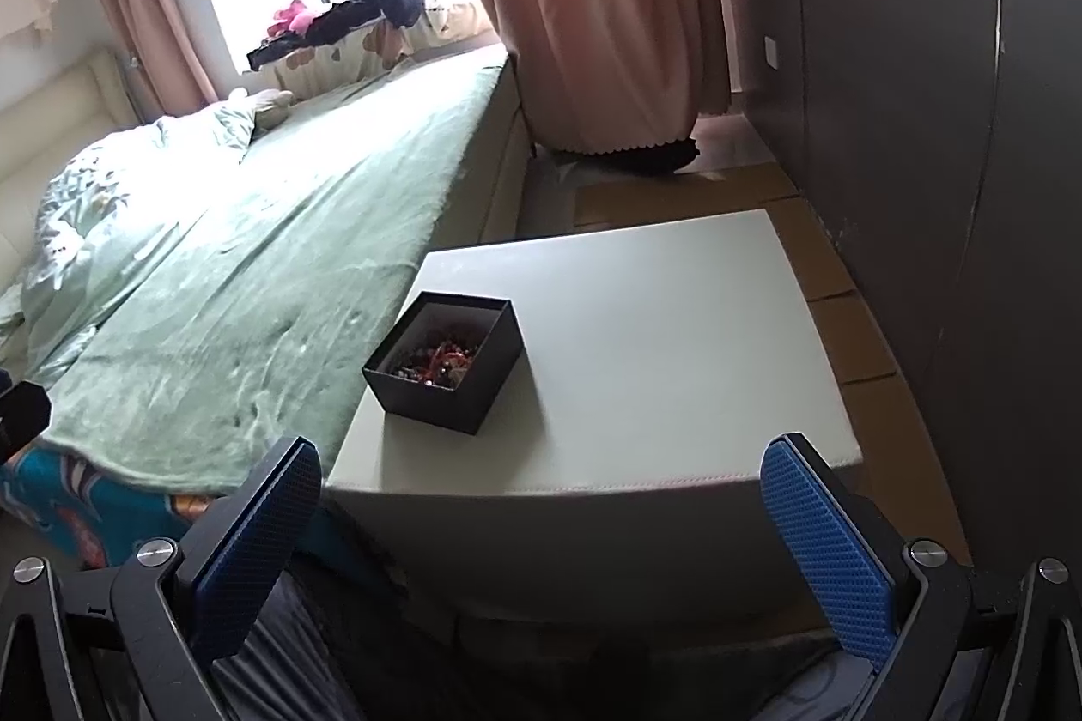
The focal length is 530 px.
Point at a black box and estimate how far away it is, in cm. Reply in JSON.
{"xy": [456, 409], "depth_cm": 42.3}
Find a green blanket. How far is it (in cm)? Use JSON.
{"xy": [241, 343], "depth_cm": 63.3}
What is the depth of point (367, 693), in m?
0.33
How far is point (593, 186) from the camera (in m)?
1.68
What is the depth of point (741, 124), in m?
1.85
